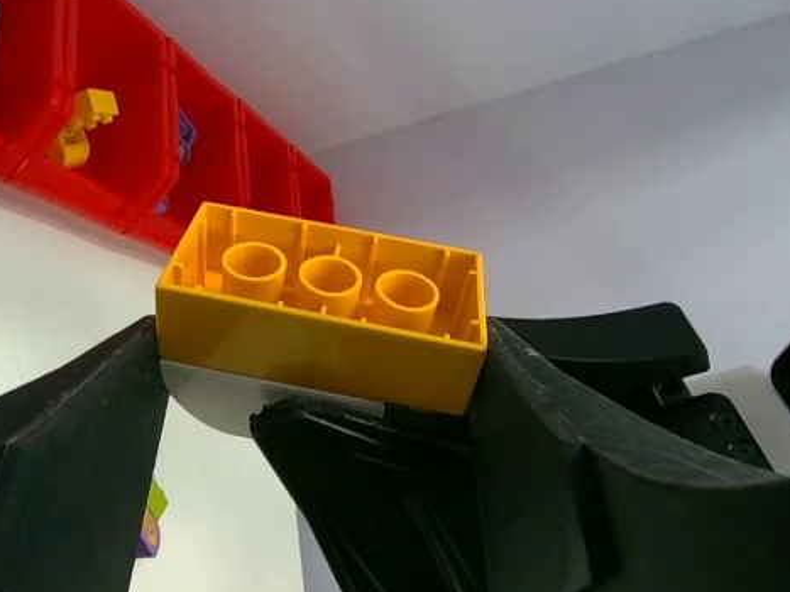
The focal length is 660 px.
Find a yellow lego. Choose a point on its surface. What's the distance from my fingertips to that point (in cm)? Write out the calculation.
Where the fingertips would meet: pixel (310, 332), depth ≈ 14.9 cm
Yellow lego: pixel (295, 301), depth ≈ 13.4 cm
Ahead = object depth - fingertip depth = 13.4 - 14.9 = -1.5 cm
Right of the fingertips ≈ -0.3 cm
Down from the fingertips ≈ -0.8 cm
Distance = sqrt(ahead^2 + right^2 + down^2) = sqrt((-1.5)^2 + (-0.3)^2 + (-0.8)^2) = 1.7 cm
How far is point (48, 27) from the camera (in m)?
0.452
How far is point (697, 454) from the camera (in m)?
0.077
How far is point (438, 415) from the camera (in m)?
0.130
